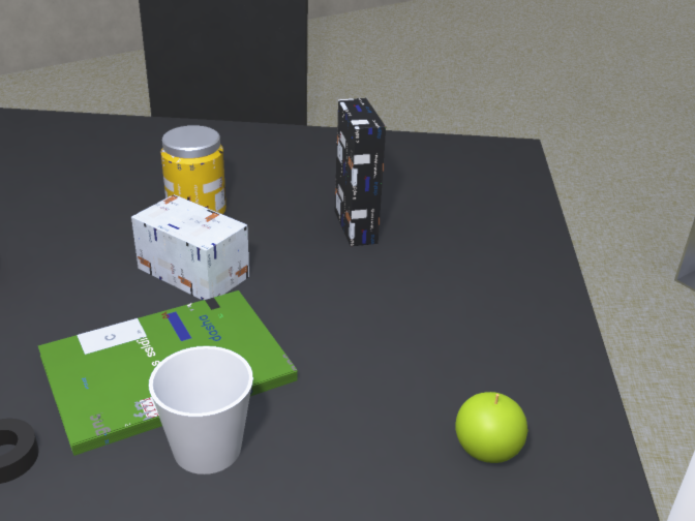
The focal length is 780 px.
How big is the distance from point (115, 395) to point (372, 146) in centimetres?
41.8

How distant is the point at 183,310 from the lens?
0.859 m

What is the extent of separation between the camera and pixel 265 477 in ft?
2.247

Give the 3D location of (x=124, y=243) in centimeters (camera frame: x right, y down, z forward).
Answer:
(-28.9, -2.2, 99.5)

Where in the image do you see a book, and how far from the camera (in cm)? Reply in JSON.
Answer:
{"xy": [126, 359], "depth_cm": 78.7}

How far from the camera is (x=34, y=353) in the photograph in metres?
0.810

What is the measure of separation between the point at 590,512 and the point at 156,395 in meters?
0.384

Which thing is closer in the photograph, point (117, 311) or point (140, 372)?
point (140, 372)

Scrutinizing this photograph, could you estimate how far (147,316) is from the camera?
2.778ft

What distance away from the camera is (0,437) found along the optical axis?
2.284 feet

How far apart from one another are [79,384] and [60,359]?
0.152 ft

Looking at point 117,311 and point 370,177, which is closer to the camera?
point 117,311

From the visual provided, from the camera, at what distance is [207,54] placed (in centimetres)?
223.1

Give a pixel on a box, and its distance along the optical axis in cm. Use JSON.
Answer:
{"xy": [191, 247], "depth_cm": 86.5}

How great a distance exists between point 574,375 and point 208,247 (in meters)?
0.415

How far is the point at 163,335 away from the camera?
0.821m

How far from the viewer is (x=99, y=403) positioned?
2.402 ft

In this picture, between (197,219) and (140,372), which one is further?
(197,219)

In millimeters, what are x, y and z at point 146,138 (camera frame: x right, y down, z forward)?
(-332, -202, 1266)
